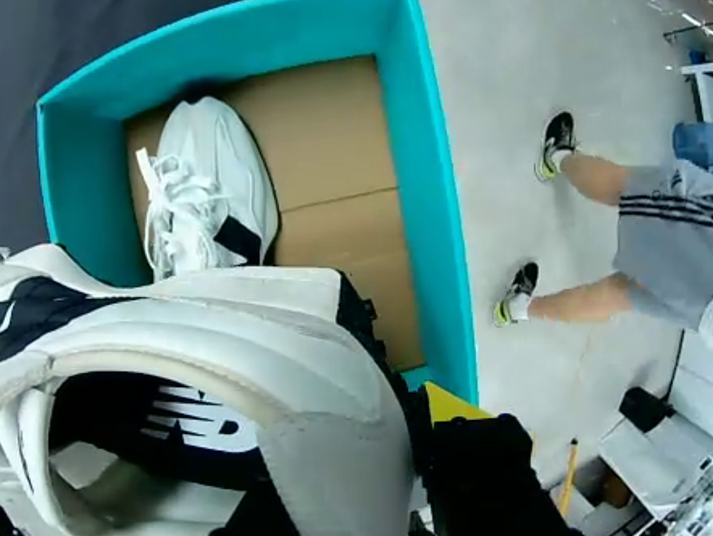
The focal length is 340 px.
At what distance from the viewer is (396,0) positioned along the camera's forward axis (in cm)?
18.3

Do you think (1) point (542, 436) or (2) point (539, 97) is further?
(1) point (542, 436)

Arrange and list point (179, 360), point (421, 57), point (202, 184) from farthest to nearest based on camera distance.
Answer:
point (202, 184)
point (421, 57)
point (179, 360)

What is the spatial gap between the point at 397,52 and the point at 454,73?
3.258ft

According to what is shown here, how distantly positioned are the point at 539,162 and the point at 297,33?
1208 mm

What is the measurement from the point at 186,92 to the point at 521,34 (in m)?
1.318

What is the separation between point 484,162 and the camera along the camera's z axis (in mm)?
1111

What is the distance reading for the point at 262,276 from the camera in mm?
117

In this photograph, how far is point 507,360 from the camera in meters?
1.337

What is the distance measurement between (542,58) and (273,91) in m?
1.285

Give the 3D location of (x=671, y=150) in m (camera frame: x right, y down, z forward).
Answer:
(1.757, -0.668, 1.204)

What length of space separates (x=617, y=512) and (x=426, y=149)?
3069mm

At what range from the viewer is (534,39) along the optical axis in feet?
3.282

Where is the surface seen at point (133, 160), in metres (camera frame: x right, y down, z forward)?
(-0.242, -0.110, 0.292)

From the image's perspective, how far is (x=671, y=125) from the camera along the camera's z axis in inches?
45.98

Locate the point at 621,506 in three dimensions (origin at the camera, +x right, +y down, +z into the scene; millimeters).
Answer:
(1972, 1911, 1520)

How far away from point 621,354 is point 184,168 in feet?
7.040

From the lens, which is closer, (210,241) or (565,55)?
(210,241)

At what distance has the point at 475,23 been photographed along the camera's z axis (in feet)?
3.186

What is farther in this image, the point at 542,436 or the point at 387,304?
the point at 542,436

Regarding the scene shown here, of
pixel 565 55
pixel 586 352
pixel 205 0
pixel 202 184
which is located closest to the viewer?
pixel 202 184

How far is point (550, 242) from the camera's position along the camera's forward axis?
48.16 inches

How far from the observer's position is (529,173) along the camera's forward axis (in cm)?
113.9
